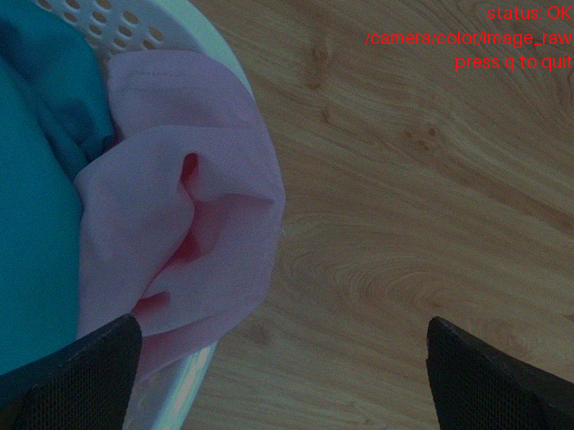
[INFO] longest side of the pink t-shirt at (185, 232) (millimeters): 125
